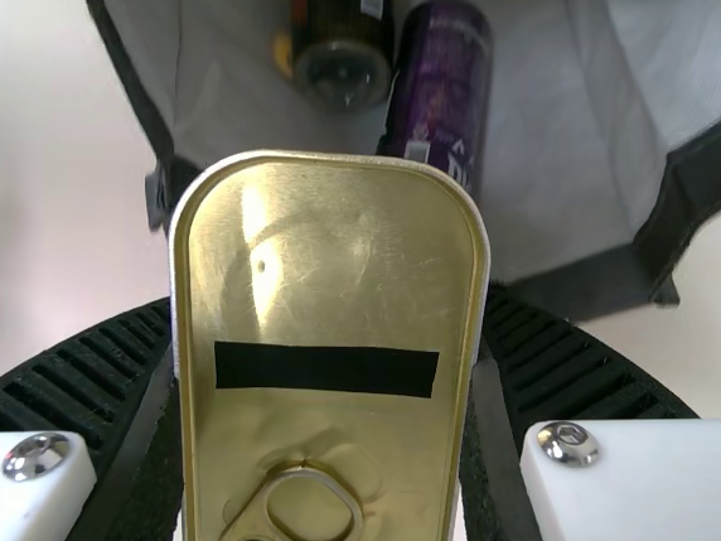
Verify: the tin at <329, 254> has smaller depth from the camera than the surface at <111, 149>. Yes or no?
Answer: yes
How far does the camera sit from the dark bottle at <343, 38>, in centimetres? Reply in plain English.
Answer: Measured from the camera, the dark bottle at <343, 38> is 27.6 centimetres away.
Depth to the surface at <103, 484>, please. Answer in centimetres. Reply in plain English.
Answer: From where the picture was taken, the surface at <103, 484> is about 6.7 centimetres away.
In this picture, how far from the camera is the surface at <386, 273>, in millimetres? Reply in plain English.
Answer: From where the picture was taken, the surface at <386, 273> is about 91 millimetres away.
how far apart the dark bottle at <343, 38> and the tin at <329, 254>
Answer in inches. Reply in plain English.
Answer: The actual distance between the dark bottle at <343, 38> and the tin at <329, 254> is close to 8.9 inches.
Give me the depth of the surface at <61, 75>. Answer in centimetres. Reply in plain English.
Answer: The distance from the camera to the surface at <61, 75> is 33.1 centimetres.
